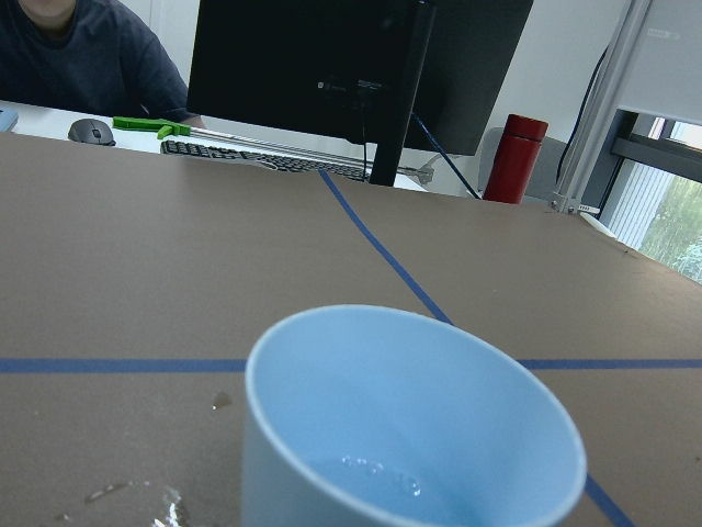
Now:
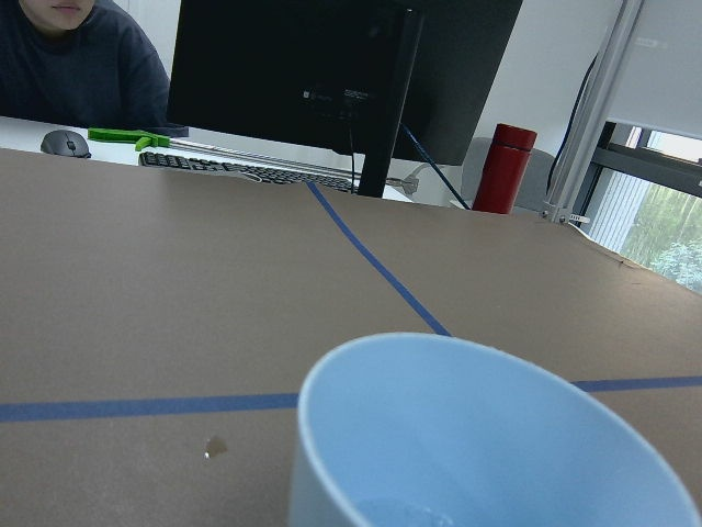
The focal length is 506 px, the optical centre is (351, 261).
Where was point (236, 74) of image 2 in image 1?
[253, 65]
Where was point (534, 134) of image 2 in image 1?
[545, 124]
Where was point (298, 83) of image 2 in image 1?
[314, 75]
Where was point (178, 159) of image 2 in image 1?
[198, 147]
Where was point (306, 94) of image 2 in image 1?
[321, 85]
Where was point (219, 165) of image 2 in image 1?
[238, 153]
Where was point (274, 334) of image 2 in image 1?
[279, 308]
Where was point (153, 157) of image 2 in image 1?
[174, 145]
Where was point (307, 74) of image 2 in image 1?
[322, 65]
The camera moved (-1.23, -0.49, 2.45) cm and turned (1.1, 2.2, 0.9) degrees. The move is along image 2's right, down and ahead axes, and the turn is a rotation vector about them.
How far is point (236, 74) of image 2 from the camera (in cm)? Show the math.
Same point in image 1: (253, 65)
Lens distortion: small
Corrected for the turn = (253, 65) rotated by (-1.1, -2.2, -0.9) degrees = (230, 76)
Shift in x = 230 − 236 = -6 px, too small to triangulate
Depth ≈ 64.7 cm
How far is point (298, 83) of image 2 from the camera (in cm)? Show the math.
Same point in image 1: (314, 75)
Lens distortion: small
Corrected for the turn = (314, 75) rotated by (-1.1, -2.2, -0.9) degrees = (292, 86)
Shift in x = 292 − 298 = -6 px, too small to triangulate
Depth ≈ 69.0 cm
